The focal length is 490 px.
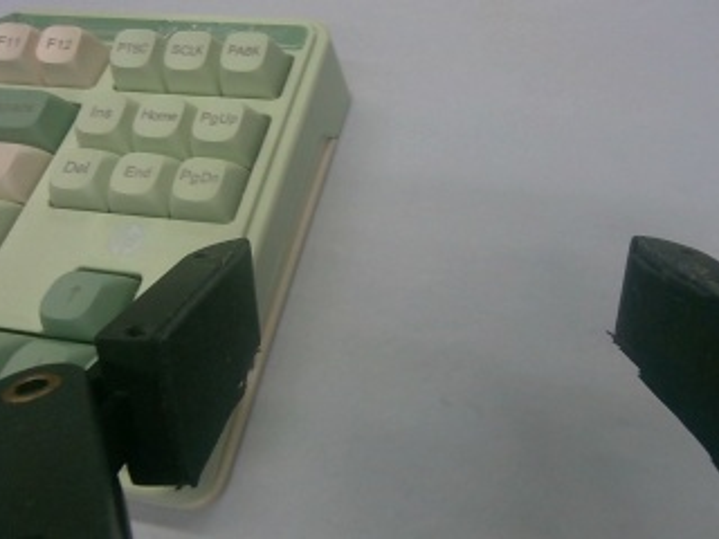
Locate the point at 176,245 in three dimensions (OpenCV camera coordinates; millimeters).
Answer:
(-48, -6, 134)

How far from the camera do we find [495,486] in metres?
0.12

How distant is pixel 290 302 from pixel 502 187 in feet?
0.26

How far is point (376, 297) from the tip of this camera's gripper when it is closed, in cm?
3.9

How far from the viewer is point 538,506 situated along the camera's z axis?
0.371 feet

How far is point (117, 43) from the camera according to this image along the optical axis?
0.532 ft

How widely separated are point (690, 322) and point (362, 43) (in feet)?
0.59

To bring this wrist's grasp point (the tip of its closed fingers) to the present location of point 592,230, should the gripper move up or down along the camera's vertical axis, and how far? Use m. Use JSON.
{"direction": "up", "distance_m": 0.019}

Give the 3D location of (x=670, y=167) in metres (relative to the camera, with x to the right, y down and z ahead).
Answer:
(0.105, -0.035, 0.155)

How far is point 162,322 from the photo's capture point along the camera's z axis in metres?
0.07

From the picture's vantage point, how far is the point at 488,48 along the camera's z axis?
0.20 metres

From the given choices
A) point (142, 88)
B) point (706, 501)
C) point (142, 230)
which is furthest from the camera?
point (142, 88)

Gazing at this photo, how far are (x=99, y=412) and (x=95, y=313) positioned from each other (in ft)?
0.21

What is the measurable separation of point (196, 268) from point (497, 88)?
0.15 meters

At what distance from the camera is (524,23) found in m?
0.20

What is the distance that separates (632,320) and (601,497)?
0.05 metres

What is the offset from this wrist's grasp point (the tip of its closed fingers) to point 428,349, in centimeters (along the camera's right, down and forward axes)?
(0.0, 1.6, 2.6)

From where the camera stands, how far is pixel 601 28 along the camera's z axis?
7.71 inches

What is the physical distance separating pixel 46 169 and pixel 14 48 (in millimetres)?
48

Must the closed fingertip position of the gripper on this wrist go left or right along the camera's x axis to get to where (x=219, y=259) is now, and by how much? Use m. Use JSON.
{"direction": "left", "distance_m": 0.044}

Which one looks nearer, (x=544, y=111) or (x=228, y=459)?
(x=228, y=459)

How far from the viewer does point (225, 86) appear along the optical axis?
6.09 inches

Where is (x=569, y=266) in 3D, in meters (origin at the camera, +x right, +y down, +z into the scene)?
(0.064, -0.001, 0.143)

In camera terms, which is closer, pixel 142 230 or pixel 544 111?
pixel 142 230

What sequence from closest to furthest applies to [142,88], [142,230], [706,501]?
[706,501] → [142,230] → [142,88]

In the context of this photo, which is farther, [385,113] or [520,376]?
[385,113]

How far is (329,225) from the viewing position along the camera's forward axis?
16.4 centimetres
